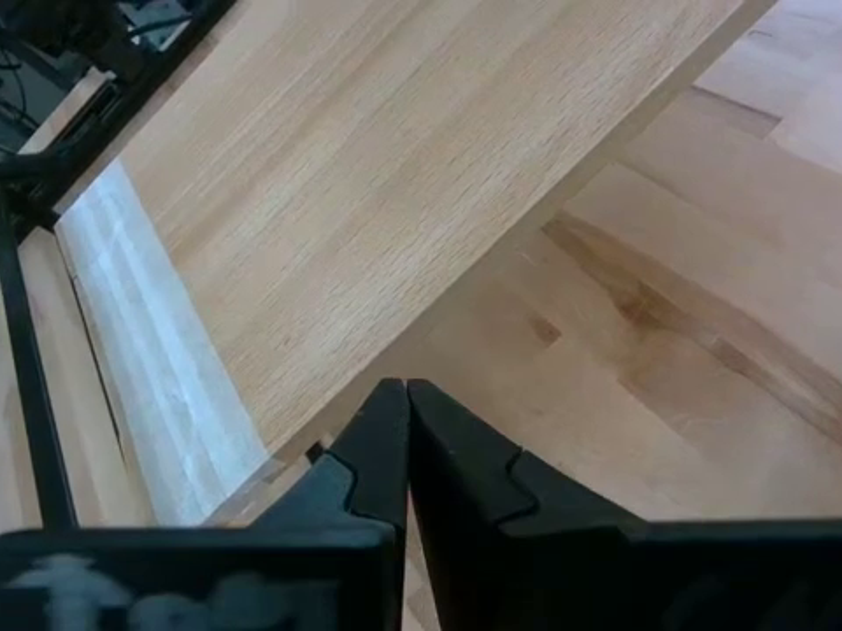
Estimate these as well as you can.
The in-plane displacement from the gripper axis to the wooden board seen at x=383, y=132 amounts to 0.4 centimeters left and 4.6 centimeters up.
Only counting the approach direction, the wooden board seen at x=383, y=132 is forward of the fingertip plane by 10.8 centimeters.
